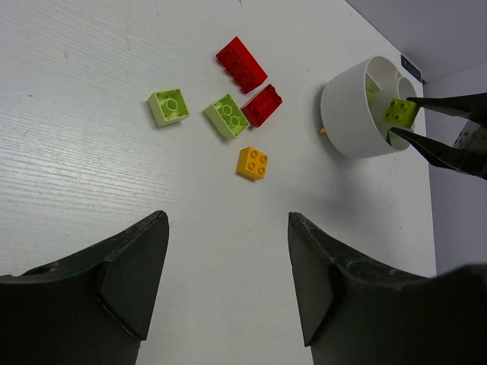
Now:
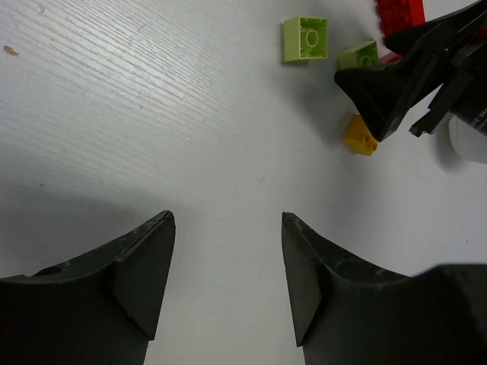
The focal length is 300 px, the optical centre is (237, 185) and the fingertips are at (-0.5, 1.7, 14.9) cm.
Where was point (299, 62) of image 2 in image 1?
[170, 124]
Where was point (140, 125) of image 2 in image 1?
[41, 207]
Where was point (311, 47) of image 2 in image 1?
[173, 111]
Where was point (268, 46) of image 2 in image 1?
[140, 119]
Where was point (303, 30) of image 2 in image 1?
[162, 101]
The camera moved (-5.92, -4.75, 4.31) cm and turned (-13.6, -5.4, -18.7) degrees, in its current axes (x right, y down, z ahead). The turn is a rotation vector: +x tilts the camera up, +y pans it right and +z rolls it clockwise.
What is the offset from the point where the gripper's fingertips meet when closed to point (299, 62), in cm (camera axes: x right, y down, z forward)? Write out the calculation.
In image 1: (170, 124)
Lens distortion: small
Corrected for the turn = (170, 124) rotated by (13.6, 5.4, 18.7) degrees = (231, 31)
Disparity in x = 231 - 299 = -68 px
Pixels from centre = 231 - 237 = -6 px
Depth = (focal length * move right - pixels from centre * move ahead) / disparity = (300 * (-5.92) - (-6) * 4.31) / (-68) = (-1776 - (-25.86)) / (-68) = -1750.14 / (-68) = 25.7 cm
Right of the camera = (x - centre x) * depth / focal length = (299 - 237) * 25.7 / 300 = 5.3 cm
Down from the camera = (y - centre y) * depth / focal length = (62 - 185) * 25.7 / 300 = -10.5 cm
From the fingertips = (right, down, depth) - fingertips = (5.3, -10.5, 25.7) - (-0.5, 1.7, 14.9) = (5.8, -12.2, 10.8) cm
Is that point where the fingertips would close? no
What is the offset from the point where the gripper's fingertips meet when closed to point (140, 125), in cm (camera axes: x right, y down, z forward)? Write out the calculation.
In image 1: (41, 207)
Lens distortion: small
Corrected for the turn = (41, 207) rotated by (13.6, 5.4, 18.7) degrees = (87, 78)
Disparity in x = 87 - 140 = -53 px
Pixels from centre = 87 - 237 = -150 px
Depth = (focal length * move right - pixels from centre * move ahead) / disparity = (300 * (-5.92) - (-150) * 4.31) / (-53) = (-1776 - (-646.5)) / (-53) = -1129.5 / (-53) = 21.3 cm
Right of the camera = (x - centre x) * depth / focal length = (140 - 237) * 21.3 / 300 = -6.9 cm
Down from the camera = (y - centre y) * depth / focal length = (125 - 185) * 21.3 / 300 = -4.3 cm
From the fingertips = (right, down, depth) - fingertips = (-6.9, -4.3, 21.3) - (-0.5, 1.7, 14.9) = (-6.4, -6.0, 6.4) cm
Is that point where the fingertips would close? no
